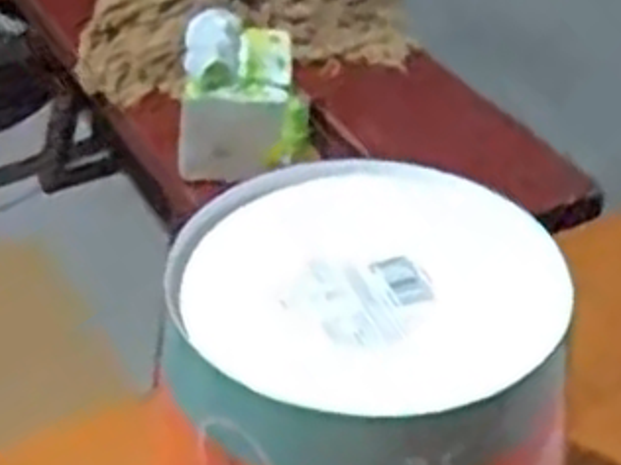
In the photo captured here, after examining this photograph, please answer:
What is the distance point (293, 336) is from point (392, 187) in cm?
8.3

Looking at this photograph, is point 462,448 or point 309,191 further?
point 309,191

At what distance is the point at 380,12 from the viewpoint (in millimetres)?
1270

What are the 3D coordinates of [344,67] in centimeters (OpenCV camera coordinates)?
(3.4, -16.5, 121.4)

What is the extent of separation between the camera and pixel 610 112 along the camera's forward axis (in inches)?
64.99

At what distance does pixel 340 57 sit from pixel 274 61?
177mm

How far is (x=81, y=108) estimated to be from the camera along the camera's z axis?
73.46 inches

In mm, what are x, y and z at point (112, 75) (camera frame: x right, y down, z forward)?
(-187, -149, 1156)

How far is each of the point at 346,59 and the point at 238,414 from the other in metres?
0.873

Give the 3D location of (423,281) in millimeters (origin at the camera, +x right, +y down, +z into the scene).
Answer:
(38, 16, 415)

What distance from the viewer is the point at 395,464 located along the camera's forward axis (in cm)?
36.0

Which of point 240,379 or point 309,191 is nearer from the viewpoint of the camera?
point 240,379

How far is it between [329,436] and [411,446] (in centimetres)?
2.4

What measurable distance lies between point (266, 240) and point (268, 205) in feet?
0.071

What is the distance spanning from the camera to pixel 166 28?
3.768ft

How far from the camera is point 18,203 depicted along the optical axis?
1868 mm

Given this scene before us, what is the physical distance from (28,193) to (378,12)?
802 mm

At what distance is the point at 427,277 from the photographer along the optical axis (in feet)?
1.367

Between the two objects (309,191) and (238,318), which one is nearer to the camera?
(238,318)

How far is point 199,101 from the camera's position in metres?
1.018

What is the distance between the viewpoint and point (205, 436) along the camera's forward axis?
37.7cm
